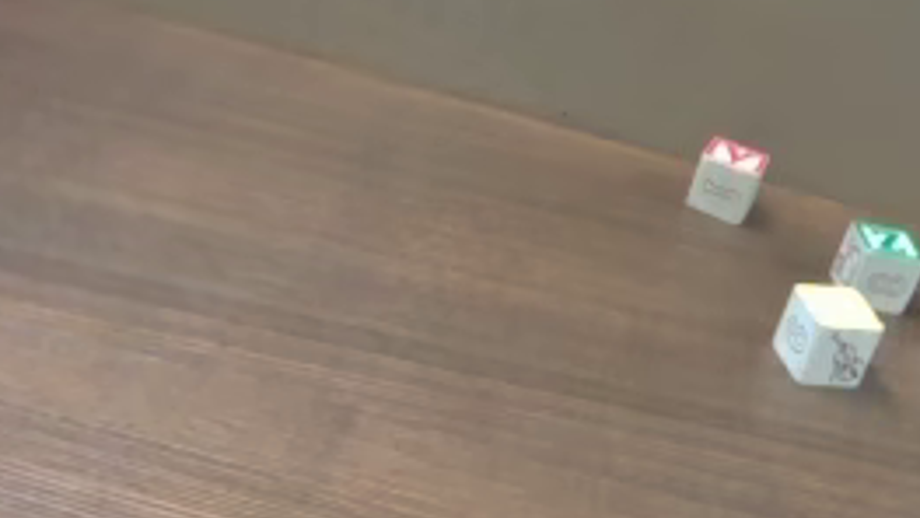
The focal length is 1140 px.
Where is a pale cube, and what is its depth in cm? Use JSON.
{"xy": [830, 323], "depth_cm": 45.5}
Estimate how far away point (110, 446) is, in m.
0.341
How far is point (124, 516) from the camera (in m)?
0.318
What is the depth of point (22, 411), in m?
0.344
